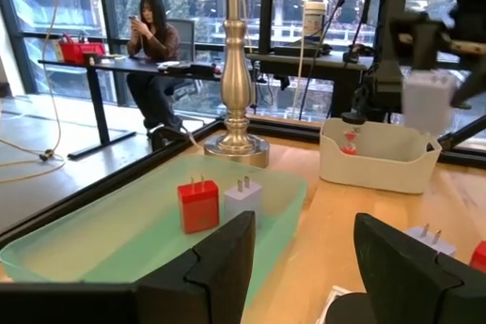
Say whether the red block located at (198, 193) is left of the gripper. Yes or no?
yes
Project the fingertip-to-red block located at (198, 193) vector onto the approach axis: how long is it? Use centimeters.
24.2 cm
Would the gripper have to move left or right to meet the green tray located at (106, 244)?
left
From the fingertips, how far forward (along the gripper axis) is the green tray? Use centimeters.
19.8 cm
What's the gripper-frame vertical offset between the gripper's line and the green tray? Use centimeters.
14.0 cm down
